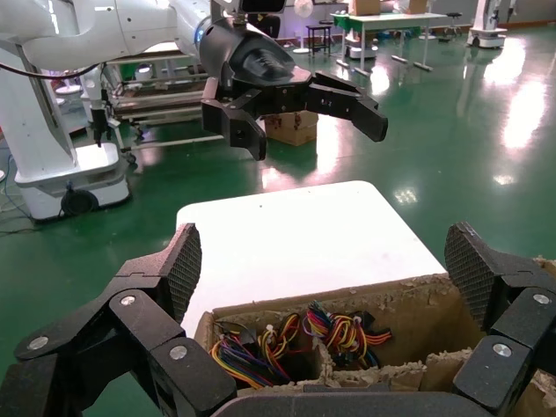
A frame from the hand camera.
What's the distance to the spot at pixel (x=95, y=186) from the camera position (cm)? 227.2 centimetres, roughly.
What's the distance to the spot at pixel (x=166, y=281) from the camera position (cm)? 11.3 centimetres, roughly.
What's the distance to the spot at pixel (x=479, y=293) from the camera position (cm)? 11.4 centimetres, roughly.
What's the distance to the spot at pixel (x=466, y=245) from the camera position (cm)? 12.5 centimetres, roughly.
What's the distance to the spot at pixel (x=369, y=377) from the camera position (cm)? 33.2 centimetres, roughly.
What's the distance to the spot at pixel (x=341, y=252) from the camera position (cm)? 81.9 centimetres, roughly.
